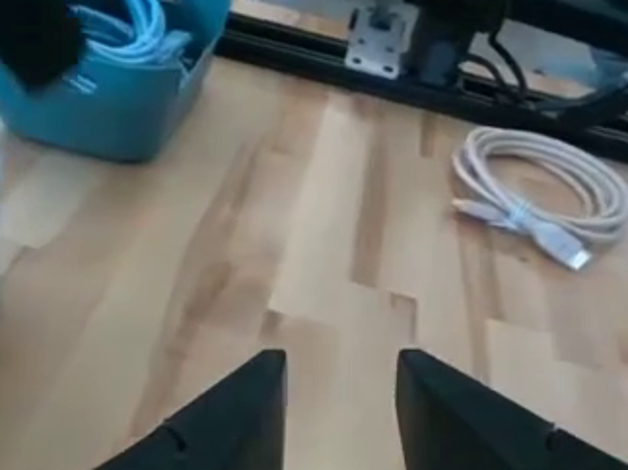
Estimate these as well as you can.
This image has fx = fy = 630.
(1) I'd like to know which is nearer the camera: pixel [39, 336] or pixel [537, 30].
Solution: pixel [39, 336]
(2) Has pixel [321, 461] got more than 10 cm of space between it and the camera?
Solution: yes
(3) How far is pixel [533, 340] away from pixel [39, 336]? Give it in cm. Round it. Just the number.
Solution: 29
